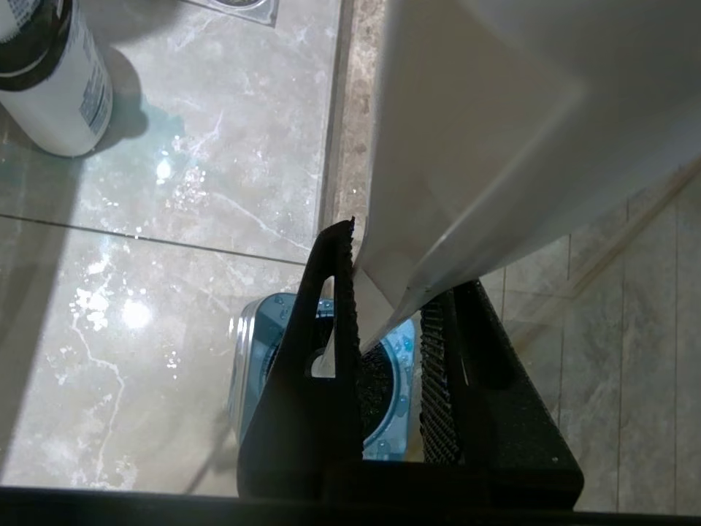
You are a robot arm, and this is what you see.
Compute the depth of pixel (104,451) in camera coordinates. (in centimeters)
Pixel (104,451) sits about 37.9 cm away.
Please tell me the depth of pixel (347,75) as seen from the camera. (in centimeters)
44.0 cm.
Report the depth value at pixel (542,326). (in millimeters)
The camera is 498 mm from pixel (542,326).
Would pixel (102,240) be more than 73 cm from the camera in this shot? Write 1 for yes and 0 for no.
0
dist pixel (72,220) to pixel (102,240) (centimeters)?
2.9 cm or so.
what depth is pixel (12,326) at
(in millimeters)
Depth: 367 mm.
